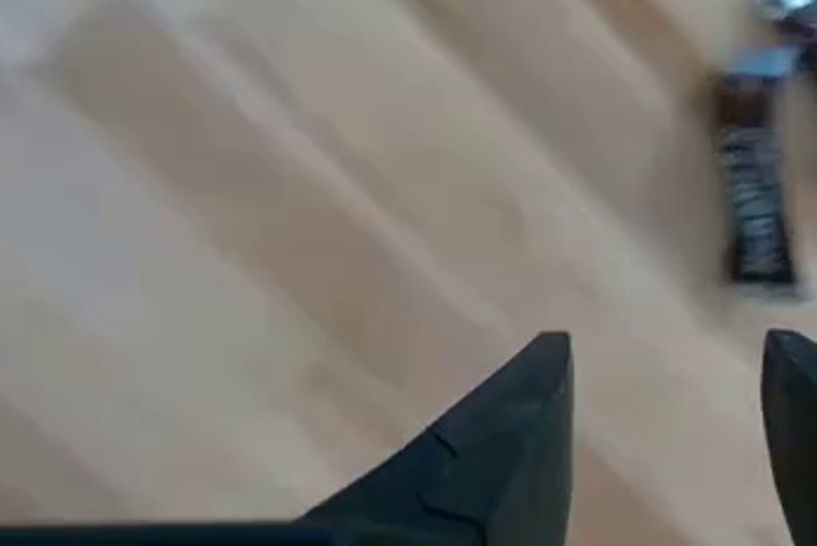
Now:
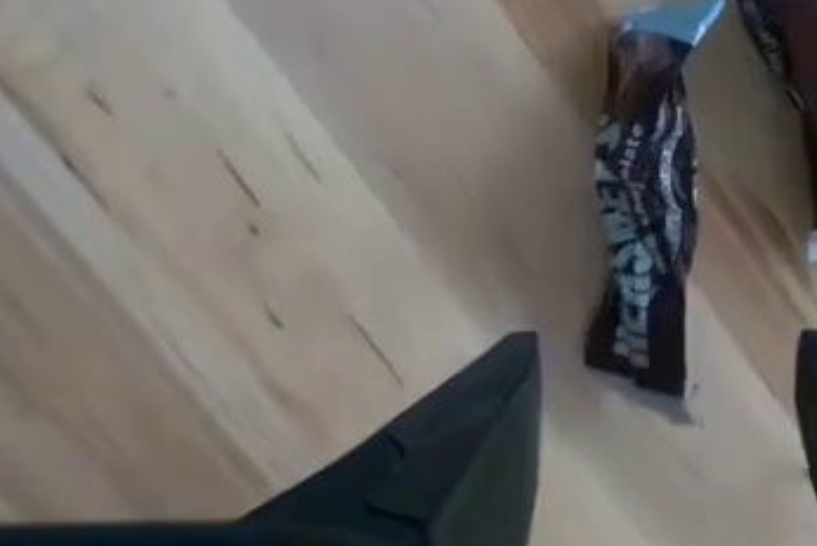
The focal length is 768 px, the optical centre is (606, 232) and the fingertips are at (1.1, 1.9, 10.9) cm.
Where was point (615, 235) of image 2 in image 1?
[739, 196]
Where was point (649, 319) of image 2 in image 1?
[775, 241]
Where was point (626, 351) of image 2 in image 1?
[756, 266]
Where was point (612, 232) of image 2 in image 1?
[737, 195]
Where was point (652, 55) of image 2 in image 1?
[751, 87]
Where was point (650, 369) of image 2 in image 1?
[780, 272]
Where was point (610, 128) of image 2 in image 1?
[731, 134]
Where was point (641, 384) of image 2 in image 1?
[771, 283]
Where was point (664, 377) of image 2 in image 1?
[787, 275]
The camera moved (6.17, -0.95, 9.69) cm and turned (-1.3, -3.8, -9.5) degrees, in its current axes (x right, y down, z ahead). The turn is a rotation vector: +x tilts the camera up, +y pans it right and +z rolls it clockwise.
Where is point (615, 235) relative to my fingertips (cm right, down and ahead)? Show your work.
In image 1: (739, 196)
Lens distortion: small
Without the rotation = (739, 196) rotated by (1.3, 3.8, 9.5) degrees = (798, 205)
Disparity in x = 798 - 615 = 183 px
Pixels from centre = 798 - 606 = 192 px
Depth = (focal length · move right - pixels from centre · move ahead) / disparity = (768 · 6.17 - 192 · 9.69) / 183 = (4738.56 - 1860.48) / 183 = 2878.08 / 183 = 15.7 cm
Right of the camera = (x - centre x) · depth / focal length = (615 - 606) · 15.7 / 768 = 0.2 cm
Down from the camera = (y - centre y) · depth / focal length = (235 - 232) · 15.7 / 768 = 0.1 cm
Offset = (right, down, depth) - fingertips = (0.2, 0.1, 15.7) - (1.1, 1.9, 10.9) = (-0.9, -1.8, 4.8) cm
Is that point where the fingertips would close? no
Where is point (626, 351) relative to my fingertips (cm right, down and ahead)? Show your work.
In image 1: (756, 266)
Lens distortion: small
Without the rotation = (756, 266) rotated by (1.3, 3.8, 9.5) degrees = (803, 278)
Disparity in x = 803 - 626 = 177 px
Pixels from centre = 803 - 606 = 197 px
Depth = (focal length · move right - pixels from centre · move ahead) / disparity = (768 · 6.17 - 197 · 9.69) / 177 = (4738.56 - 1908.93) / 177 = 2829.63 / 177 = 16.0 cm
Right of the camera = (x - centre x) · depth / focal length = (626 - 606) · 16.0 / 768 = 0.4 cm
Down from the camera = (y - centre y) · depth / focal length = (351 - 232) · 16.0 / 768 = 2.5 cm
Offset = (right, down, depth) - fingertips = (0.4, 2.5, 16.0) - (1.1, 1.9, 10.9) = (-0.7, 0.6, 5.1) cm
Is that point where the fingertips would close? no
